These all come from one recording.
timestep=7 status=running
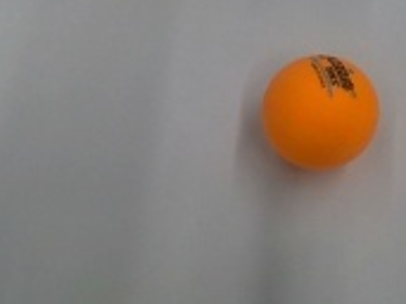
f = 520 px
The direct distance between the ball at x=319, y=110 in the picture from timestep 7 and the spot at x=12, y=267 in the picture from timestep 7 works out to 13.3cm.
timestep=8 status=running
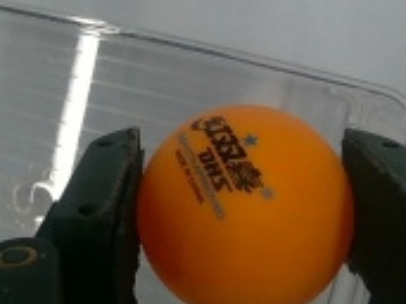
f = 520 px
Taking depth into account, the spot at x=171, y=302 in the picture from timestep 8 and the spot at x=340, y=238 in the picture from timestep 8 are 16.4cm apart.
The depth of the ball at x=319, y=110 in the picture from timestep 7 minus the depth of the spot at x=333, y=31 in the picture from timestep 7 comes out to -5.0cm.
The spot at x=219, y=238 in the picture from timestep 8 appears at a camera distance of 7.3cm.
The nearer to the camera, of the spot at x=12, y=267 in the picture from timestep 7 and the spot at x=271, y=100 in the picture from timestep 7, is the spot at x=271, y=100 in the picture from timestep 7.
